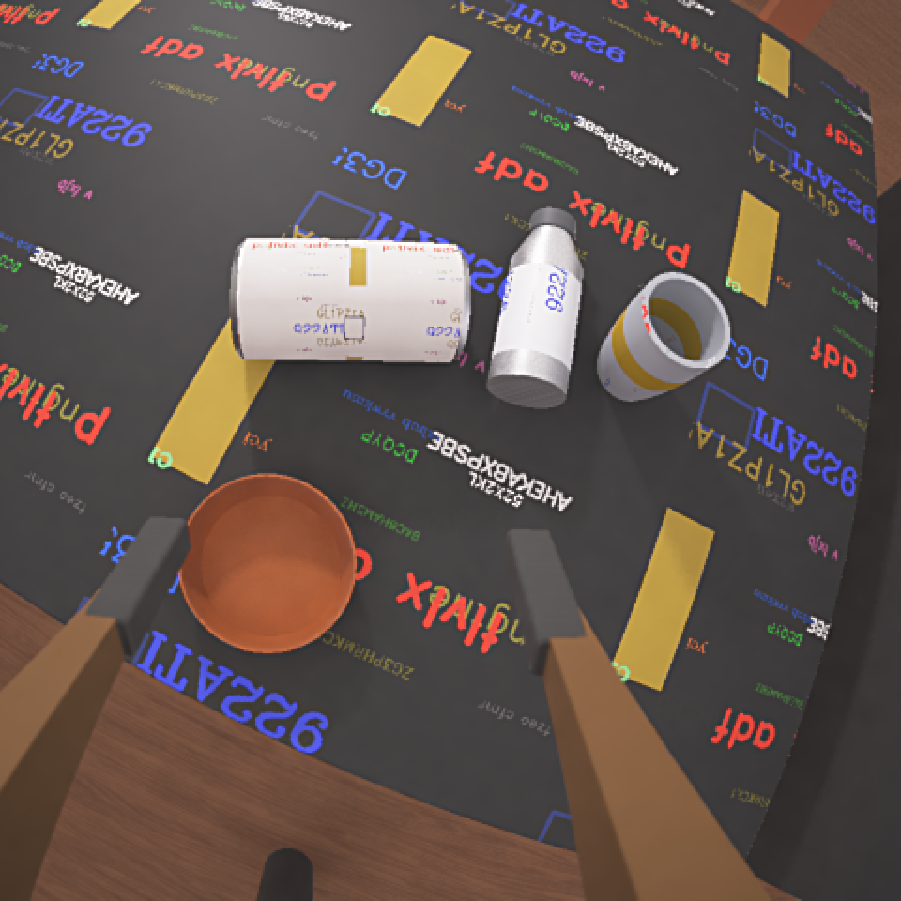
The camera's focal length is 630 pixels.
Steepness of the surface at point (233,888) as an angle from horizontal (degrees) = 0
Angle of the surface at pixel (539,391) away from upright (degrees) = 0
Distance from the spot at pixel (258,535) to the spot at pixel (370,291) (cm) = 14.1
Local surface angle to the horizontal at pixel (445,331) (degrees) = 54
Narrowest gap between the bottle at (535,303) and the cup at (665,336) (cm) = 2.0
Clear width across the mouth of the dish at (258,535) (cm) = 8.8
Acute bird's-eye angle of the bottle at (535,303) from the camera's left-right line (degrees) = 78
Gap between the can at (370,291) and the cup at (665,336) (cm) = 8.7
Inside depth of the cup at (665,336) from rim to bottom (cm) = 7.3
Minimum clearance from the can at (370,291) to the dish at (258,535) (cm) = 6.3
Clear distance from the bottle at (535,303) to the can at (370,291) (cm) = 1.9
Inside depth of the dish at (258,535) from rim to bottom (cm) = 2.4
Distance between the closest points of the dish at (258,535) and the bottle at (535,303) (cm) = 10.9
